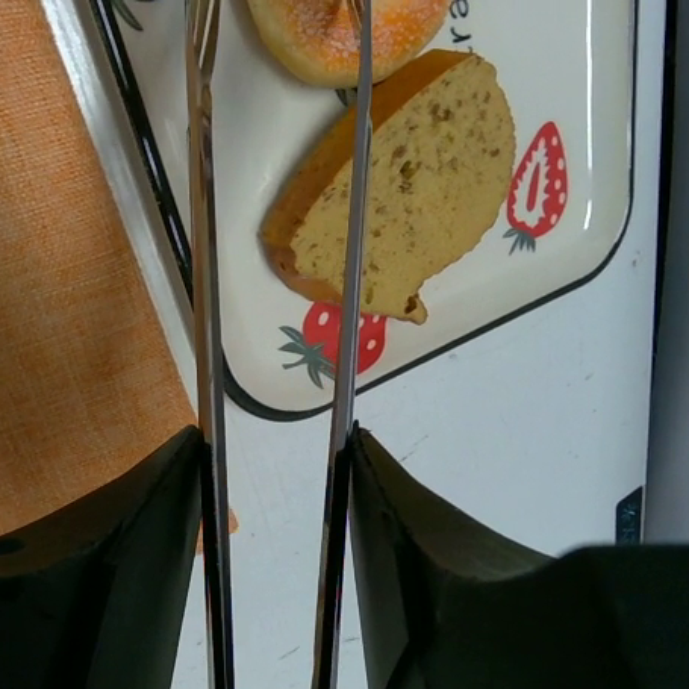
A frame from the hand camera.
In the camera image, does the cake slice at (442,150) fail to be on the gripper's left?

yes

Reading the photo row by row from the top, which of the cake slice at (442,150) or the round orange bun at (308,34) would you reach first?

the round orange bun

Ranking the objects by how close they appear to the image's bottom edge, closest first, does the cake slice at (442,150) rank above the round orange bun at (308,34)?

yes

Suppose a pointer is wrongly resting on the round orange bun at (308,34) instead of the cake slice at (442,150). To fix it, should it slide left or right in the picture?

right

